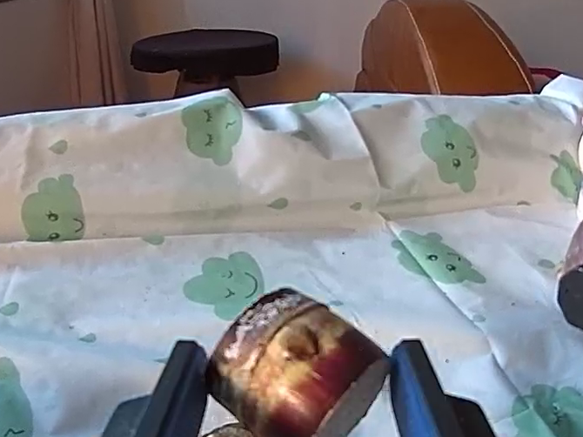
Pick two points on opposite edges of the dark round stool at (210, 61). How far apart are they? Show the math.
Real span ≈ 57.5 cm
Opposite edges: (130, 63), (278, 61)
Span in the image = sqrt((278 - 130)^2 + (63 - 61)^2) = 148 px
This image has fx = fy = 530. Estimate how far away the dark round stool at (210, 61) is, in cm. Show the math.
Depth = focal length * real span / span in the image = 530 * 57.5 / 148 = 205.9 cm
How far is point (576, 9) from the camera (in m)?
2.148
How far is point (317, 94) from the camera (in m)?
2.466
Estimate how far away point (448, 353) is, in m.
0.241
